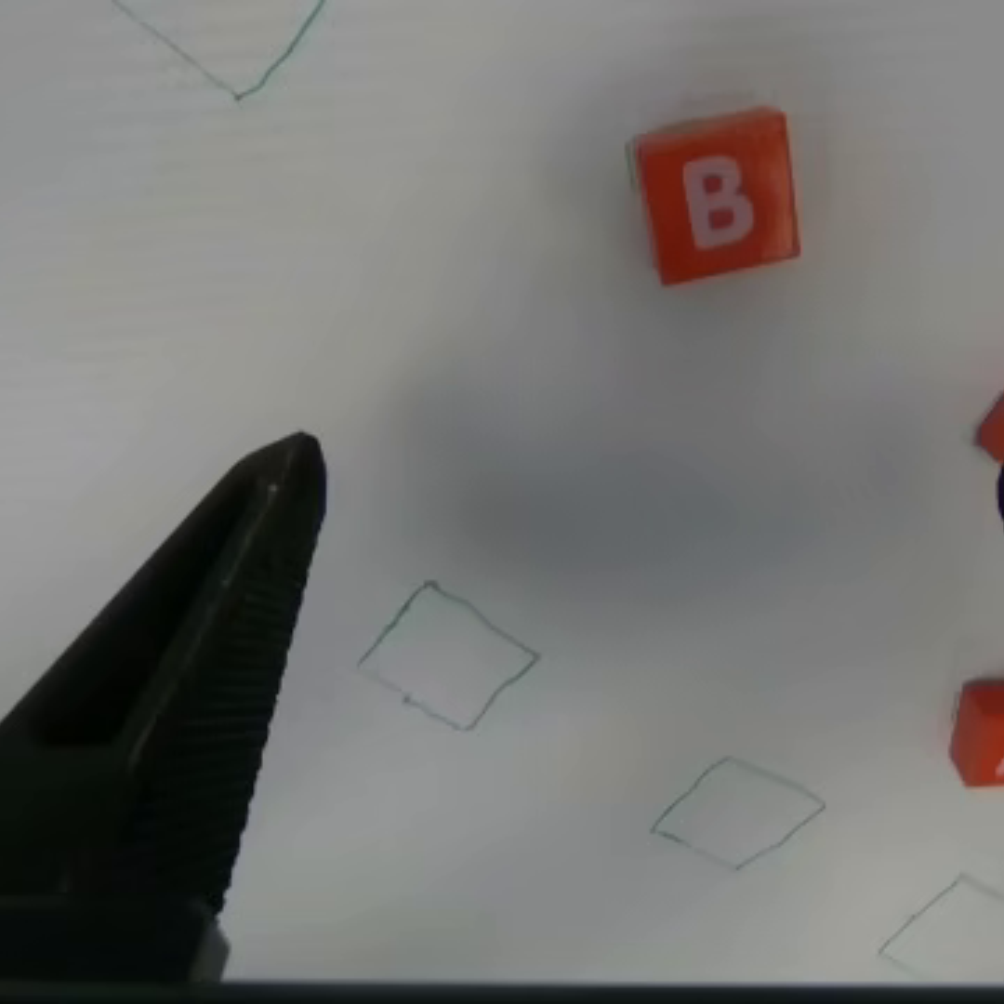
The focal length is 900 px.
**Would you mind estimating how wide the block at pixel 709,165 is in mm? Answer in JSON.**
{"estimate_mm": 29}

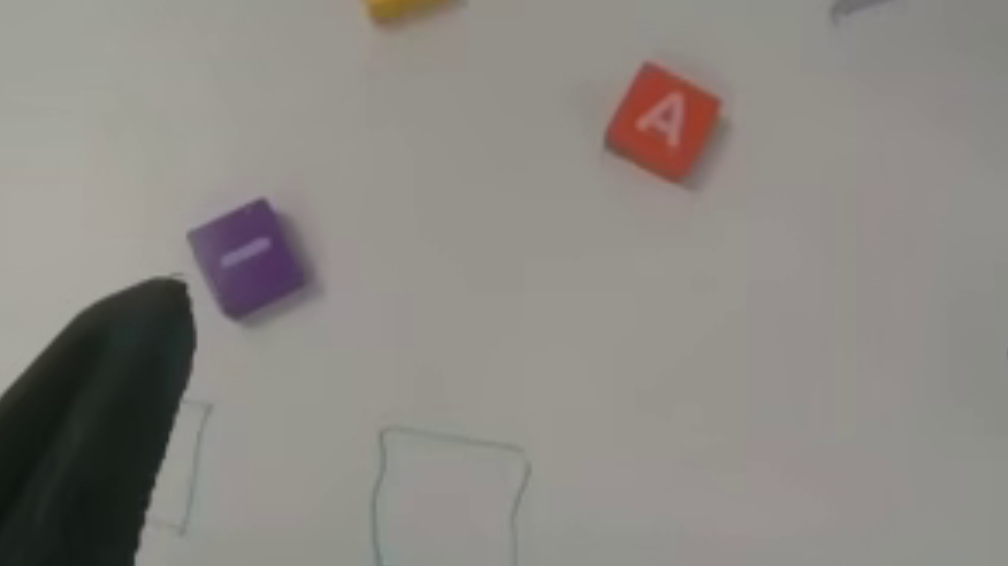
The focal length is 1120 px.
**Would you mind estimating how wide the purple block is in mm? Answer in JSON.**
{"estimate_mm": 28}

